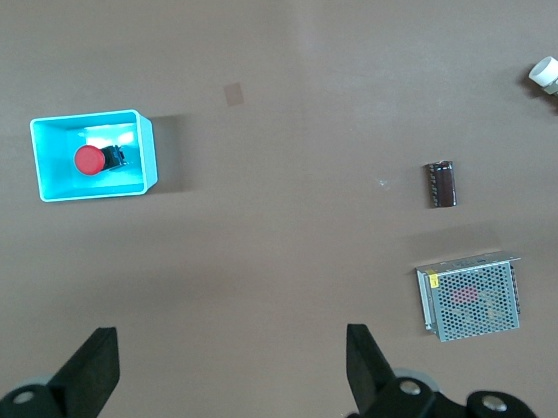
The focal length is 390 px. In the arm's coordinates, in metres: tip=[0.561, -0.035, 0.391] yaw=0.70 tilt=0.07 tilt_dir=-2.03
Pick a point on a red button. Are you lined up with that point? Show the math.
Red button: pixel (90, 158)
Spot straight below the gripper: (269, 199)
Offset right in the image ≈ -0.223 m
Offset up in the image ≈ 0.065 m
Image right, in the arm's axes = (cos(yaw), sin(yaw)) = (cos(0.70), sin(0.70)) = (0.765, 0.644)
Image up, in the arm's axes = (-sin(yaw), cos(yaw)) = (-0.644, 0.765)
Move = offset right × image right + offset up × image up = -0.223 × (0.765, 0.644) + 0.065 × (-0.644, 0.765) = (-0.212, -0.094) m
New position = tip + move = (0.561, -0.035) + (-0.212, -0.094) = (0.349, -0.129) m
Distance to move = √((-0.212)² + (-0.094)²) = 0.232 m
Lined up (within 0.02 m)? 0.232 ≥ 0.02, so no
